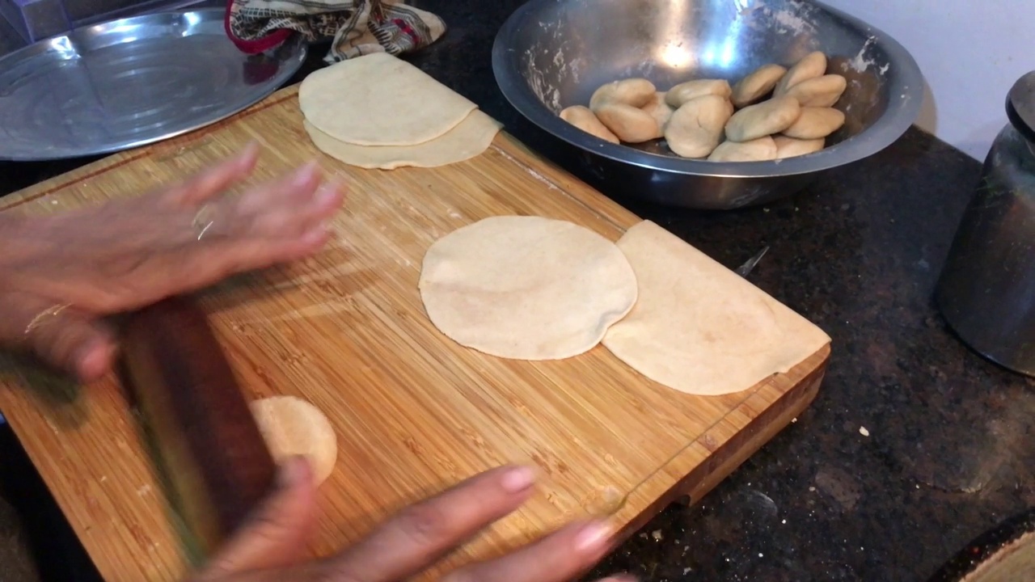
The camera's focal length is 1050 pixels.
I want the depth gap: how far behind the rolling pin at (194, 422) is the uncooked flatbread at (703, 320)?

9.2 centimetres

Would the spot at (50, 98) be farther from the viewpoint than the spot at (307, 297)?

yes

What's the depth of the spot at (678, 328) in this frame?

62.2 centimetres

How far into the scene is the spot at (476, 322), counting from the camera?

63.2 centimetres

